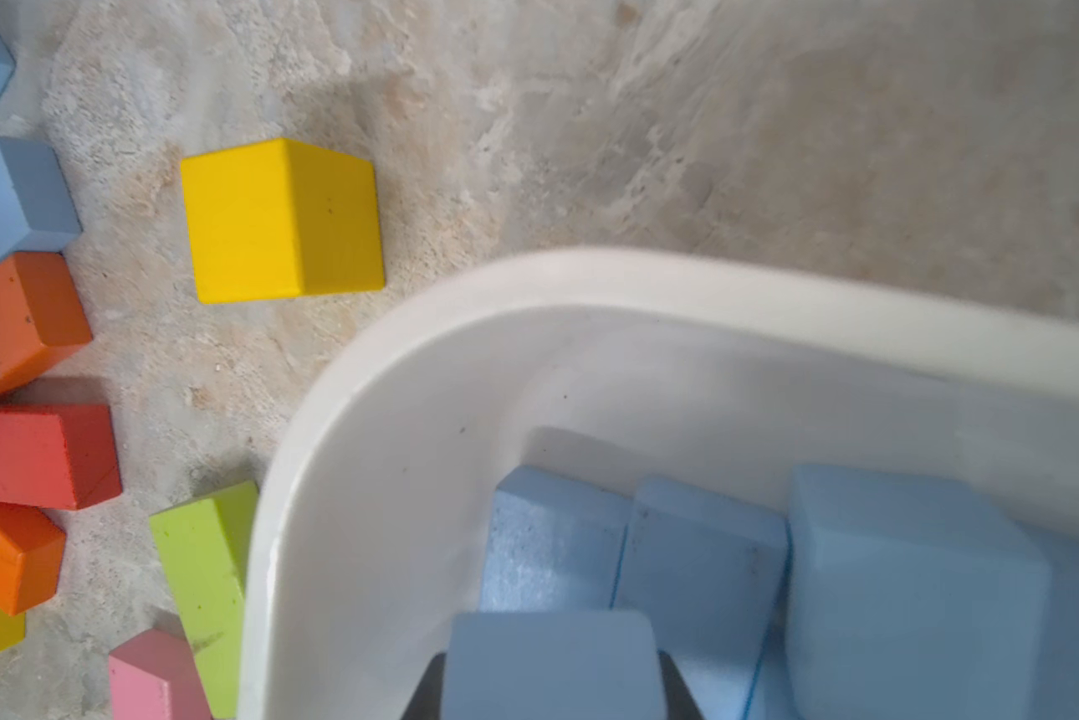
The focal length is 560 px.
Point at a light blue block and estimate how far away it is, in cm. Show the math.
Pixel: (707, 547)
Endpoints: (616, 593), (765, 636)
Size in the image = √((765 - 616)² + (636 - 593)²) = 155 px
Real size ≈ 2.8 cm
Distance from the camera = focal length × real size / size in the image = 560 × 2.8 / 155 = 10.1 cm
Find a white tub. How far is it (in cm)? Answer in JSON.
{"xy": [606, 365], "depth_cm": 12.1}
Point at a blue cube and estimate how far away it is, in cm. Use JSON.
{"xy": [550, 679], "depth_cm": 7.1}
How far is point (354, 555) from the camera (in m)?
0.094
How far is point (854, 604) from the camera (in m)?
0.086
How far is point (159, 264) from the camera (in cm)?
17.4
